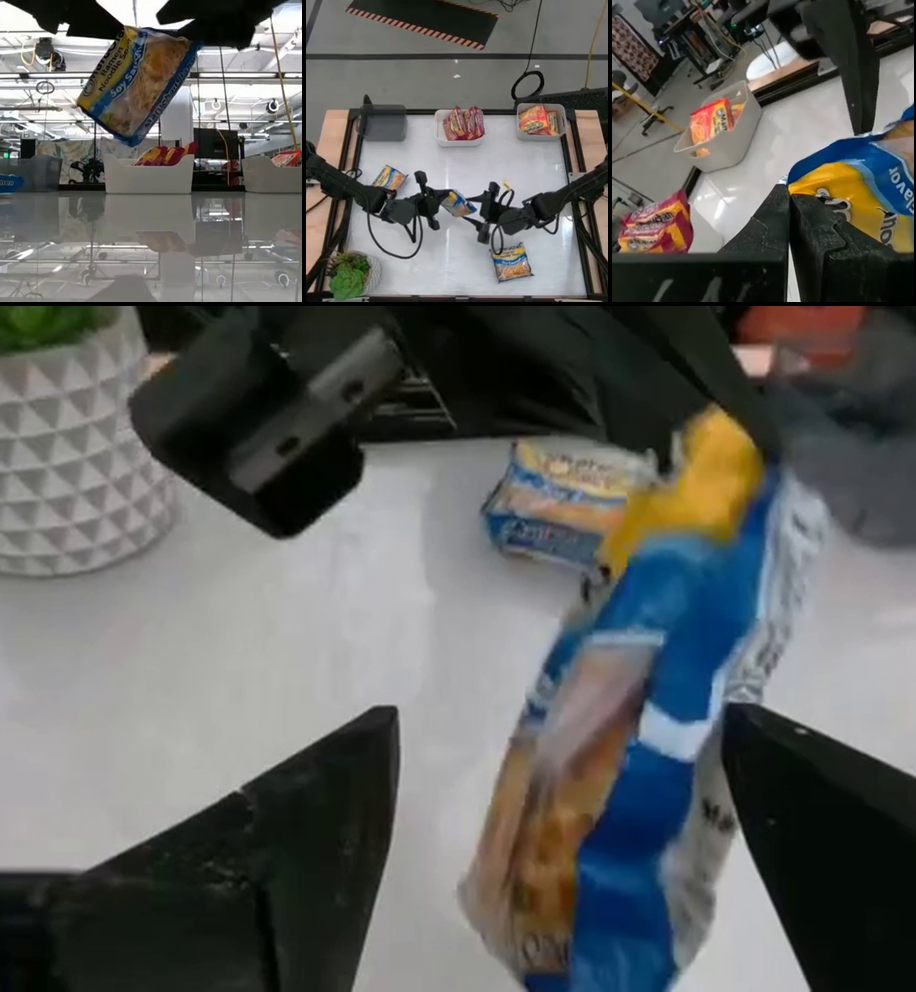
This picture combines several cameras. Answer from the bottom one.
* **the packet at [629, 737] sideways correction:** Right: 1.0 cm.
